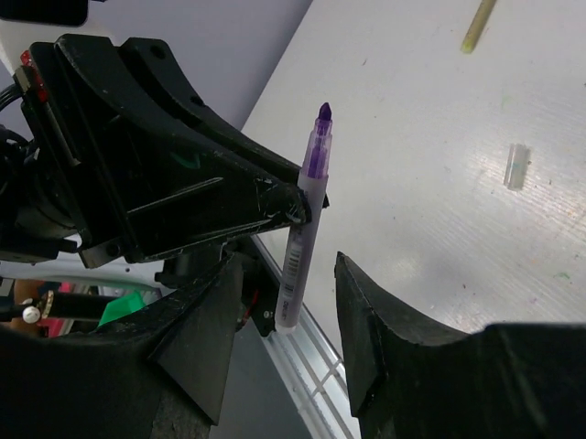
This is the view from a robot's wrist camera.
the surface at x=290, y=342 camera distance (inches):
18.7
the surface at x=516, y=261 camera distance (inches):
12.2
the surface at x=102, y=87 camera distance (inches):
5.6
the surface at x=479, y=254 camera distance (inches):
13.1
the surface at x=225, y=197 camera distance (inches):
5.9
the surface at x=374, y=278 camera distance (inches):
16.2
